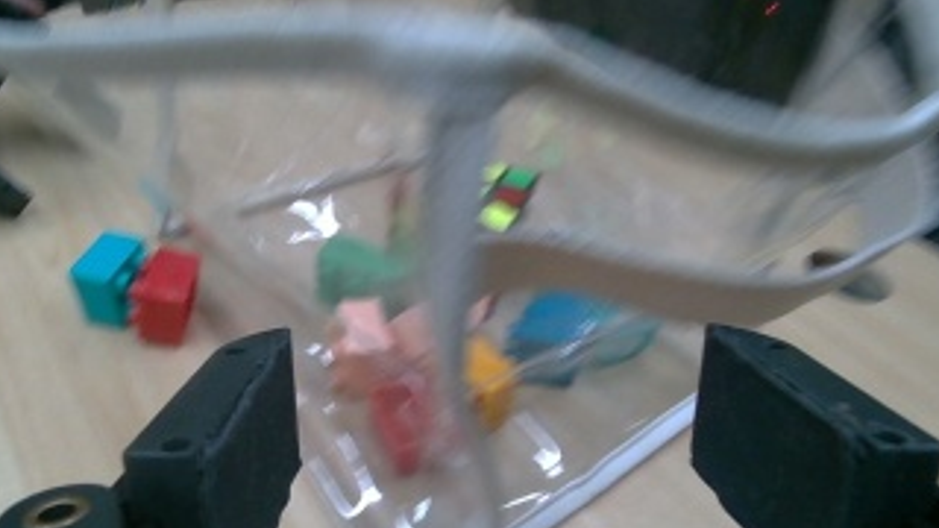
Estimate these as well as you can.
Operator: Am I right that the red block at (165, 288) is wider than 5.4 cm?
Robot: no
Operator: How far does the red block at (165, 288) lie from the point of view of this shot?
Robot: Along the camera's viewing axis, the red block at (165, 288) is 27 cm out.
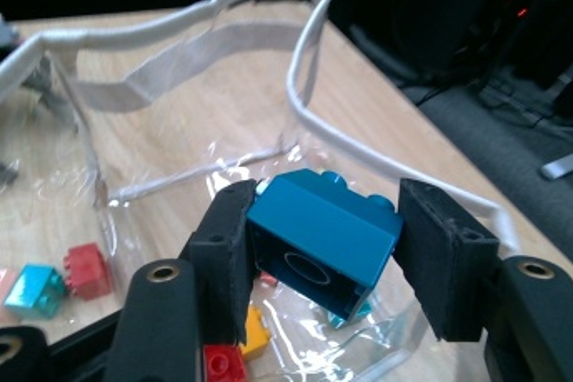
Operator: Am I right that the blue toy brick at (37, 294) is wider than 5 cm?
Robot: no
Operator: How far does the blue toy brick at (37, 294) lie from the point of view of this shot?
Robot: Along the camera's viewing axis, the blue toy brick at (37, 294) is 25 cm out.
